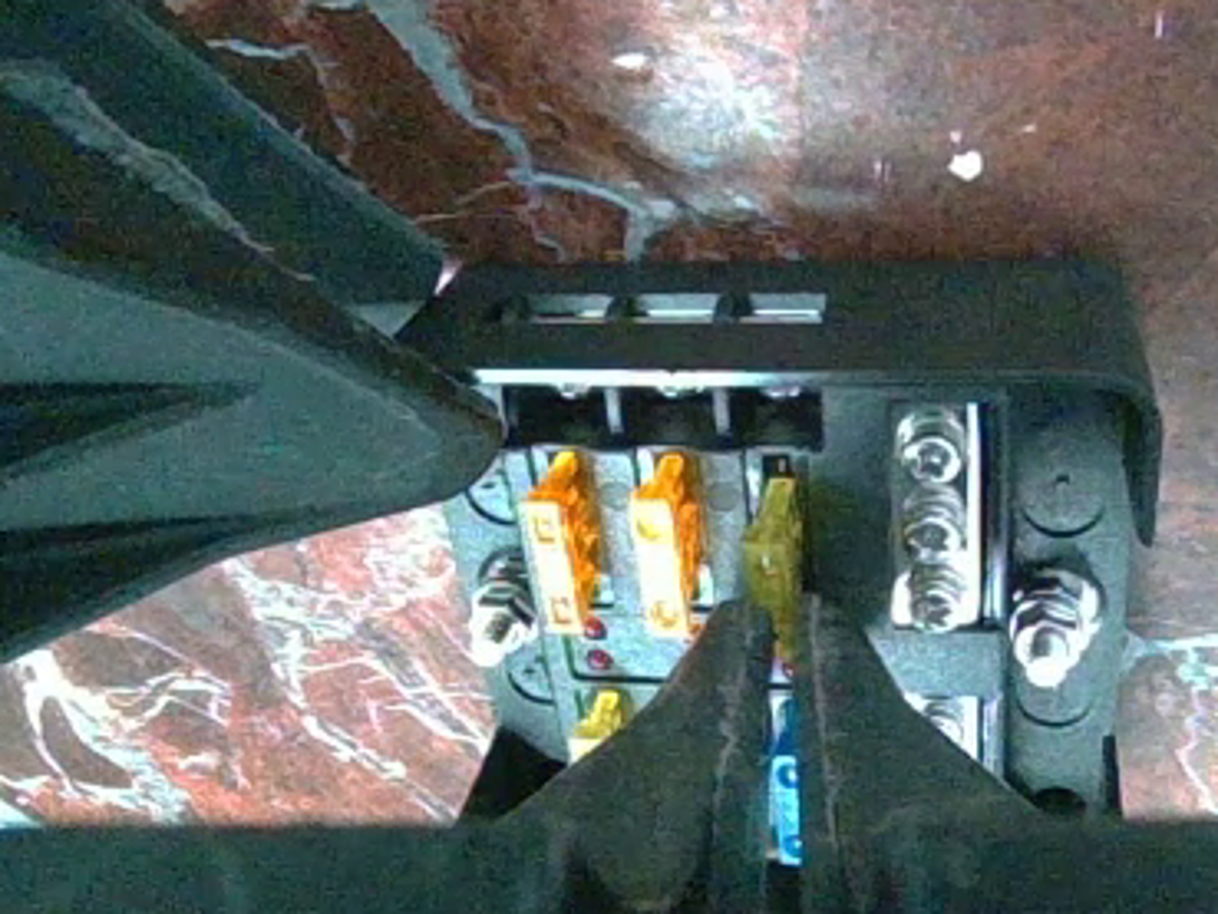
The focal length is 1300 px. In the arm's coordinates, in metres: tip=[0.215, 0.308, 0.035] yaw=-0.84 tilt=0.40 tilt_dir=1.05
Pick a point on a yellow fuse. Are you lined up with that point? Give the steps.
Yellow fuse: at (780, 536)
Going straight down, the gripper lands at: (781, 488)
Offset right in the image ≈ 0.004 m
Offset up in the image ≈ 0.012 m, after correcting for the viewing angle (in raw pixels, the point is below the landing spot)
Image right, in the arm's axes = (cos(yaw), sin(yaw)) = (cos(-0.84), sin(-0.84)) = (0.667, -0.745)
Image up, in the arm's axes = (-sin(yaw), cos(yaw)) = (0.745, 0.667)
Move = offset right × image right + offset up × image up = 0.004 × (0.667, -0.745) + 0.012 × (0.745, 0.667) = (0.012, 0.005) m
New position = tip + move = (0.215, 0.308) + (0.012, 0.005) = (0.227, 0.313) m
Length of the move = √(0.012² + 0.005²) = 0.013 m
Lined up (within 0.02 m)? 0.013 < 0.02, so yes
